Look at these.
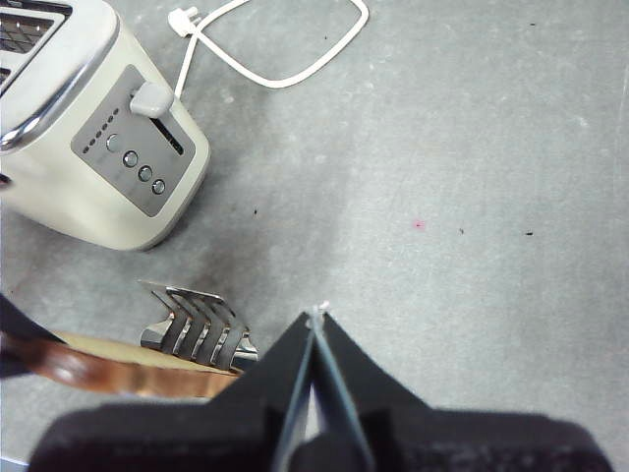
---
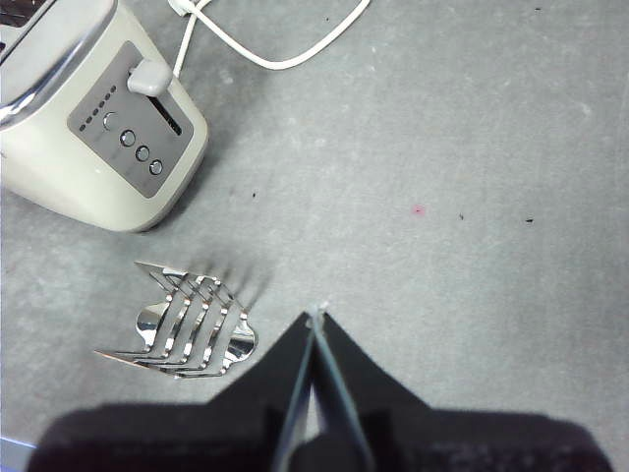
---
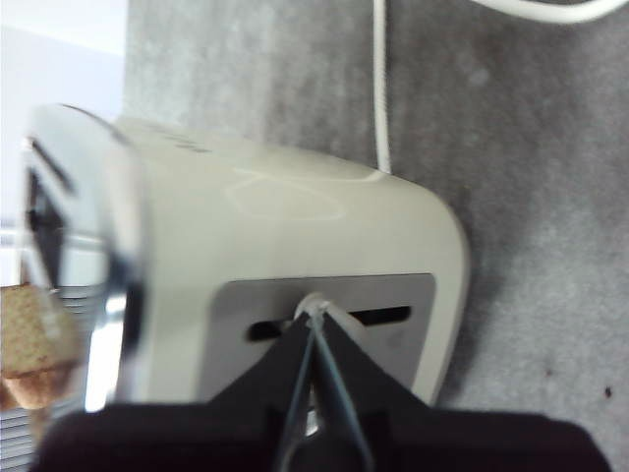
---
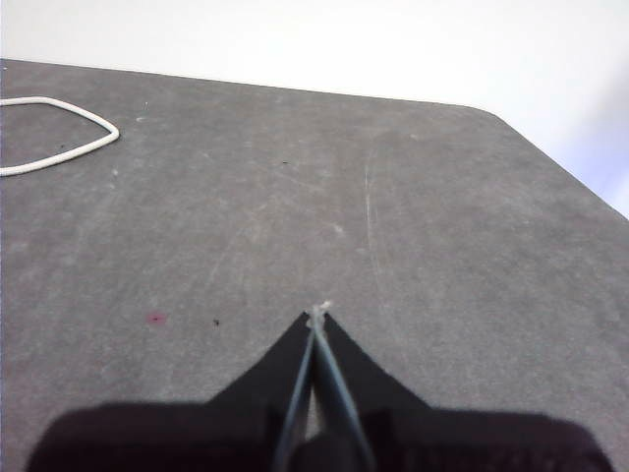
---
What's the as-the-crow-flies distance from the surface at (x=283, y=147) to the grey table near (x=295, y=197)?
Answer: 11.9cm
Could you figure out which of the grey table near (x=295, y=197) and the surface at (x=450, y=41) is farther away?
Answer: the surface at (x=450, y=41)
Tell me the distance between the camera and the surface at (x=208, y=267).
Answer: 32.5cm
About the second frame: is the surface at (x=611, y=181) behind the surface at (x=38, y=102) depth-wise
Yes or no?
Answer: yes
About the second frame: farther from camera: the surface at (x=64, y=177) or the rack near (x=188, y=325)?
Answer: the rack near (x=188, y=325)
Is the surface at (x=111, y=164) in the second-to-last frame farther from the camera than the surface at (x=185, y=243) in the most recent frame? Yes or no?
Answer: no
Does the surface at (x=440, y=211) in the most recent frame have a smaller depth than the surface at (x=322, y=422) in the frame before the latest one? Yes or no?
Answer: no
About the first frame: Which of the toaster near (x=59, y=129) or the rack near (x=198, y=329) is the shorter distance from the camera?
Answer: the toaster
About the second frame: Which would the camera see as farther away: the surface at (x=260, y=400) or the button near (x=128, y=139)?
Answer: the button near (x=128, y=139)
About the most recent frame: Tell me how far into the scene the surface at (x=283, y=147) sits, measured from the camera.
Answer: 52.9cm
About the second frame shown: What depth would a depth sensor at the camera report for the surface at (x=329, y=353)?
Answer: 10.2cm
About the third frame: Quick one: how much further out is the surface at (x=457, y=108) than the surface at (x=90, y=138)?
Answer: 9.3cm
